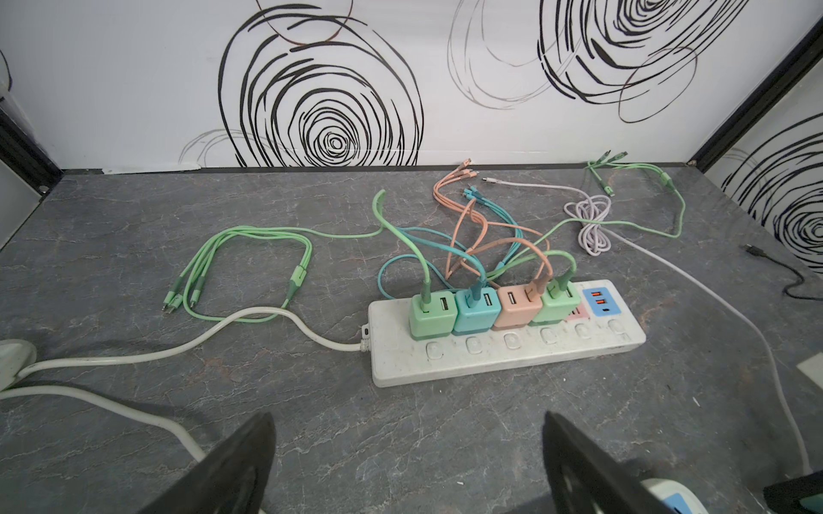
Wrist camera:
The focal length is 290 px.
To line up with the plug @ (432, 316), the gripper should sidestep right.
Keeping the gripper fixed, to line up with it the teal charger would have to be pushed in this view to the left.
